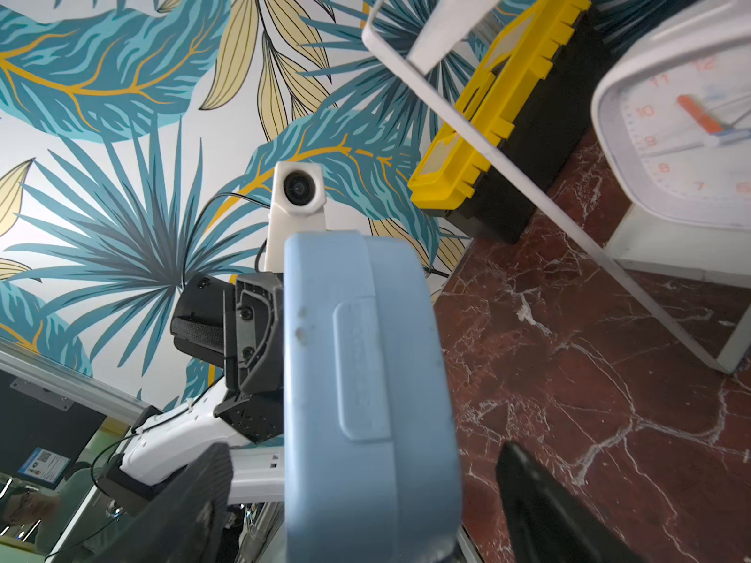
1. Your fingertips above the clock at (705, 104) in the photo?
nope
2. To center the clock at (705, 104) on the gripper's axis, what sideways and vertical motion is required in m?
right by 0.145 meters, up by 0.089 meters
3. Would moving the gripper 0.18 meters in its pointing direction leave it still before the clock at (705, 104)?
nope
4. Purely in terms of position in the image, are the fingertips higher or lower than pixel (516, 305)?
lower
